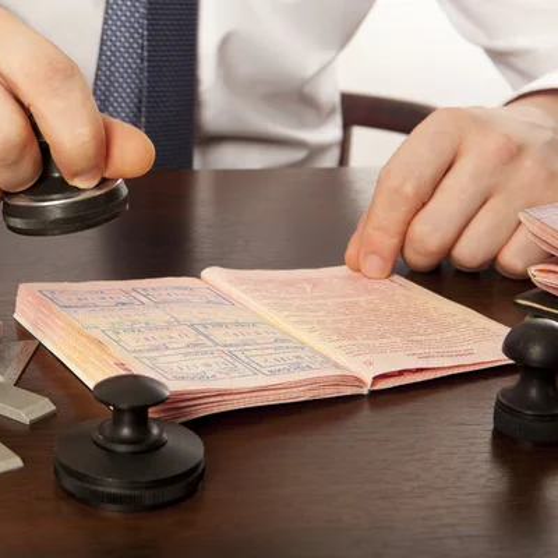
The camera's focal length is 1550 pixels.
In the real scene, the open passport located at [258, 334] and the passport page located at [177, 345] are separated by 42 mm, point to point.
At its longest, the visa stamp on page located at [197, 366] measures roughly 45 mm.
